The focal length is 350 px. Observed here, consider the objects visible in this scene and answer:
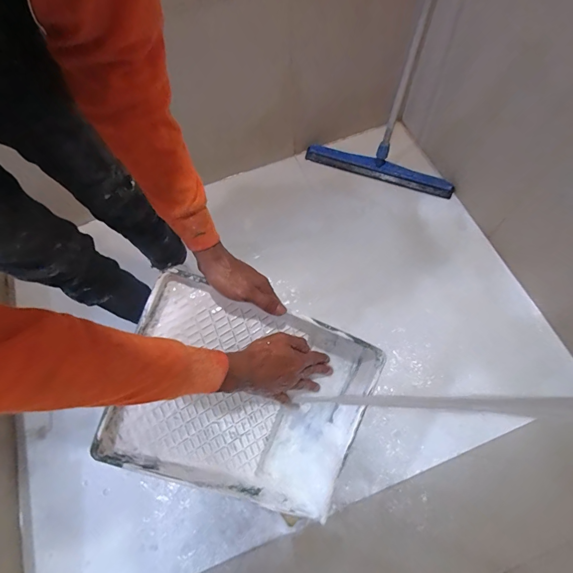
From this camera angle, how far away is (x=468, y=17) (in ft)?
3.438

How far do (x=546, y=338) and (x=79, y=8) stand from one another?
1279mm

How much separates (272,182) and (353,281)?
49.6cm

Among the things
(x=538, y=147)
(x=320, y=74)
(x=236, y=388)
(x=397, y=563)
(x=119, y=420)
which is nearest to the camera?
(x=236, y=388)

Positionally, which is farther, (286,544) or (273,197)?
(273,197)

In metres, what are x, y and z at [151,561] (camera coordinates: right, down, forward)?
(-0.338, 0.686, 0.870)

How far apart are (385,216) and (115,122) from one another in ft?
3.633

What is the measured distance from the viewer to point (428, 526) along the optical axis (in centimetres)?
86.8

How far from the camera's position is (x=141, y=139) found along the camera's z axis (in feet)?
1.319

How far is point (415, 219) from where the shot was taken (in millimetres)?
1313

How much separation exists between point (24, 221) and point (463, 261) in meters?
1.233

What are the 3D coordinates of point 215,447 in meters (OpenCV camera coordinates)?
(-0.111, 0.250, 0.542)

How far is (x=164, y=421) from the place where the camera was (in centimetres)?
51.8

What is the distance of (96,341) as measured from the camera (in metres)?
0.336

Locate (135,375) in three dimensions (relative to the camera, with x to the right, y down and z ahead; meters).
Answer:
(-0.148, 0.087, 0.341)

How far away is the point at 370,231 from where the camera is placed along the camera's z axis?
1.332 meters

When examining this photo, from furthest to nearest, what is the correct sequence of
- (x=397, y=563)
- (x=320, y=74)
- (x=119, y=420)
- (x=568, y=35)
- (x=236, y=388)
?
(x=320, y=74)
(x=397, y=563)
(x=568, y=35)
(x=119, y=420)
(x=236, y=388)

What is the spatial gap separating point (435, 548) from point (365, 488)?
0.654 feet

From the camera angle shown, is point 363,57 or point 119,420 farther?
point 363,57

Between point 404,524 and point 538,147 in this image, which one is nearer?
point 404,524

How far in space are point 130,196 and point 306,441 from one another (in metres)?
0.539

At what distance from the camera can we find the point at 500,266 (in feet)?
3.848

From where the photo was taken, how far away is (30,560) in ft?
2.908
